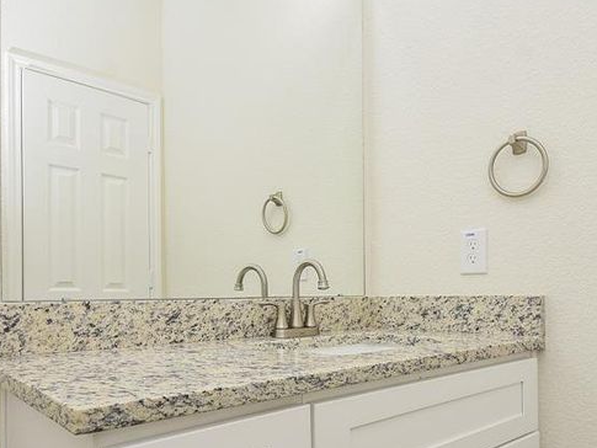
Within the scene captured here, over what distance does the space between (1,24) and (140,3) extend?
317 mm

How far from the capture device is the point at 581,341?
3.68 ft

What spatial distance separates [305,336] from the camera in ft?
4.13

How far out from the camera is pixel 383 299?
1.50 metres

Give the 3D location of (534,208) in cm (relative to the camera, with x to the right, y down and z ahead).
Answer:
(57, -3, 122)

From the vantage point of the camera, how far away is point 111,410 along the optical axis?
48 centimetres

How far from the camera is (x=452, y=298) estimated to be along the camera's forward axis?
1.33 metres

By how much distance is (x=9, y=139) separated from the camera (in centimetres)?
93

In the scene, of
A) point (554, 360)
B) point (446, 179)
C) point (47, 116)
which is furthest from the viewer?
point (446, 179)

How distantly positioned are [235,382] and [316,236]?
0.89 m

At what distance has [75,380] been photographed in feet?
2.08

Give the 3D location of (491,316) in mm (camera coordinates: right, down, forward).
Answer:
(489, 240, 1237)

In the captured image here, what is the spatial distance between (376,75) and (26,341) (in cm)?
126

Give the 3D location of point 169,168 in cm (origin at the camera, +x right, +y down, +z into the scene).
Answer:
(-30, -13, 116)

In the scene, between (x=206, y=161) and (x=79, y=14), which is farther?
(x=206, y=161)

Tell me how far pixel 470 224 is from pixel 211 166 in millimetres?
702

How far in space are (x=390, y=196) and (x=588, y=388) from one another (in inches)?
28.8

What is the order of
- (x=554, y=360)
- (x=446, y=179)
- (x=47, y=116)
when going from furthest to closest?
(x=446, y=179), (x=554, y=360), (x=47, y=116)

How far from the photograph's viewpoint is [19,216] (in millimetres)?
922

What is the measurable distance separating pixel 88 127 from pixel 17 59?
166 mm

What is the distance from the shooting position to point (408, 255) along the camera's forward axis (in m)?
1.46

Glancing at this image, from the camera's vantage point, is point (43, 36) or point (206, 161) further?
point (206, 161)

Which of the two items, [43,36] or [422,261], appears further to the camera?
[422,261]
